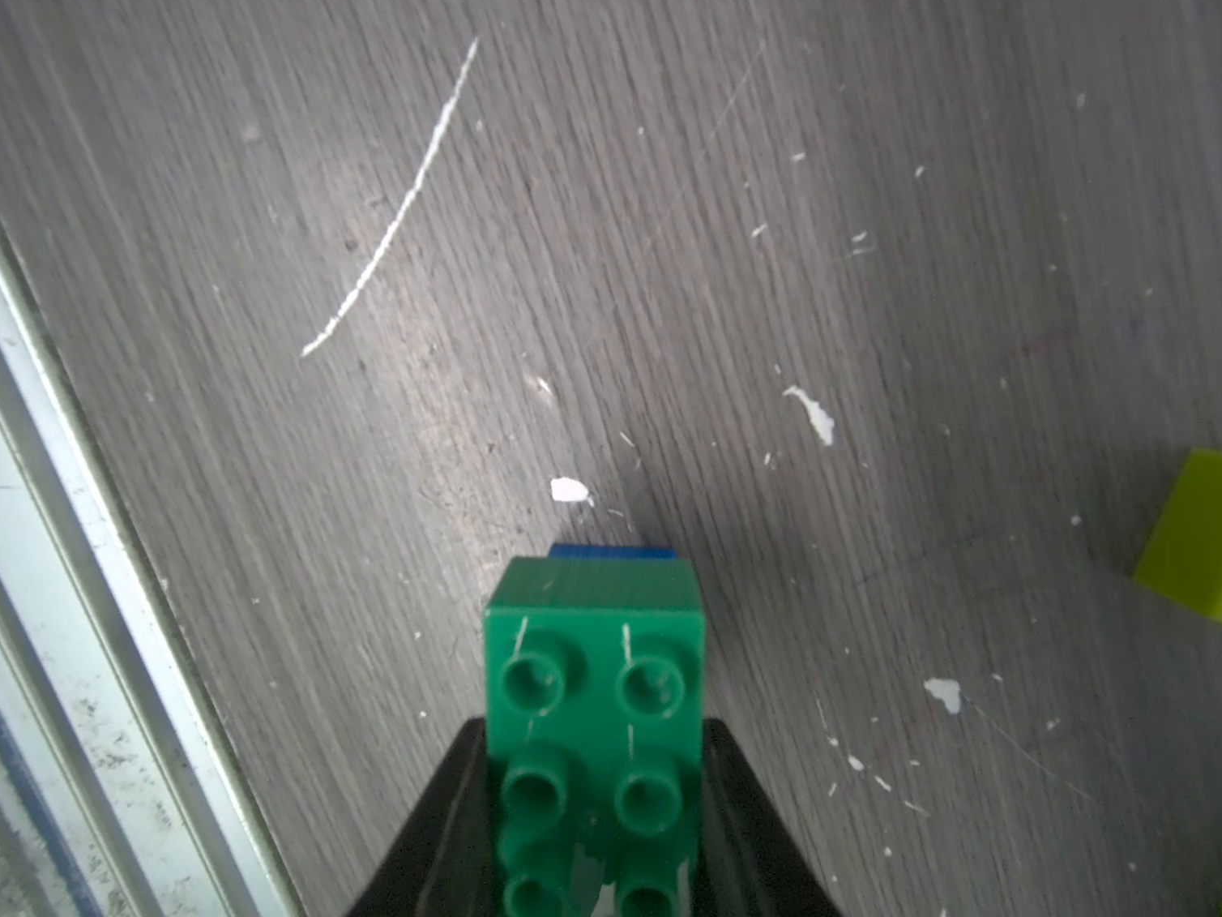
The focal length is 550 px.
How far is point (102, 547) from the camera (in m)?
0.147
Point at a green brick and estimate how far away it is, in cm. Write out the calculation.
Pixel: (592, 627)
Edges: (488, 737), (701, 737)
Apparent size = 701 - 488 = 213 px
Physical size ≈ 3.1 cm
Distance from the camera = focal length × physical size / apparent size = 550 × 3.1 / 213 = 8.0 cm
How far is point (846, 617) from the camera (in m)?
0.134
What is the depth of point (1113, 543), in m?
0.126
